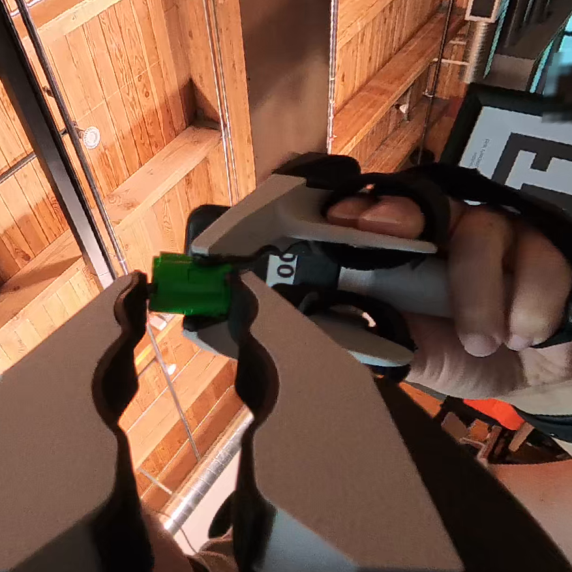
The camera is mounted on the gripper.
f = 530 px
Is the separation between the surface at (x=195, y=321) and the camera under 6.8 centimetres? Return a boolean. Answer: False
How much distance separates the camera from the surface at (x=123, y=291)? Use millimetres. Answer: Around 114 millimetres
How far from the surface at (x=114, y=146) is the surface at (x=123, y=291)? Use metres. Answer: Around 3.580 metres
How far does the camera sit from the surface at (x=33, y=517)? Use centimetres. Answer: Around 6.3 centimetres
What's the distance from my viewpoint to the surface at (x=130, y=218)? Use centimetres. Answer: Around 338.8 centimetres
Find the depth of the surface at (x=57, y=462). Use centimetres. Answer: Around 7.1 centimetres
